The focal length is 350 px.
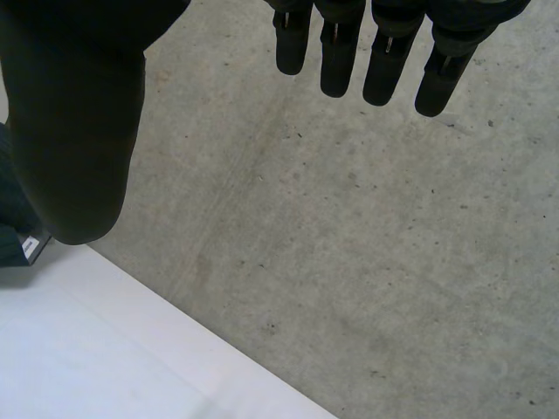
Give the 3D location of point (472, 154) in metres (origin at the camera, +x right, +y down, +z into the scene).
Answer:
(0.345, -0.091, 0.600)

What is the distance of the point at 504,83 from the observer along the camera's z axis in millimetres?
594

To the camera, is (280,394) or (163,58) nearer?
(280,394)

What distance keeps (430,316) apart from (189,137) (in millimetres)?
577

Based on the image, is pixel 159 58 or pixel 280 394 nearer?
pixel 280 394

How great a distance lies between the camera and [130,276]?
2.405 feet

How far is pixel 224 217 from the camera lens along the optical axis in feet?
2.28

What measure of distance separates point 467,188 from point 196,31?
624mm

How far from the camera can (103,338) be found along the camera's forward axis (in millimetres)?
497

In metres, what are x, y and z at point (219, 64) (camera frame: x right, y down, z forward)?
(-0.118, -0.297, 0.713)

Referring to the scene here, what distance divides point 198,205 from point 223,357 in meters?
0.30

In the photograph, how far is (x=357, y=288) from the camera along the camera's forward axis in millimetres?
633

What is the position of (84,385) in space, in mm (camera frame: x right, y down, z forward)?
(-227, 211, 402)

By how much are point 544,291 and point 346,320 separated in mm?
332

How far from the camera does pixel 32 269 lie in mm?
566

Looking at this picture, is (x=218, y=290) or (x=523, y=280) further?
(x=218, y=290)

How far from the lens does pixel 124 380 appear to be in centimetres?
44.2

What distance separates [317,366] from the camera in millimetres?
643

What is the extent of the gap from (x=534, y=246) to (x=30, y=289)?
0.81 metres

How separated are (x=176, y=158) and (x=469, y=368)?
26.63 inches

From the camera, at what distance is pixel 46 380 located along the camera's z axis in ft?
1.25
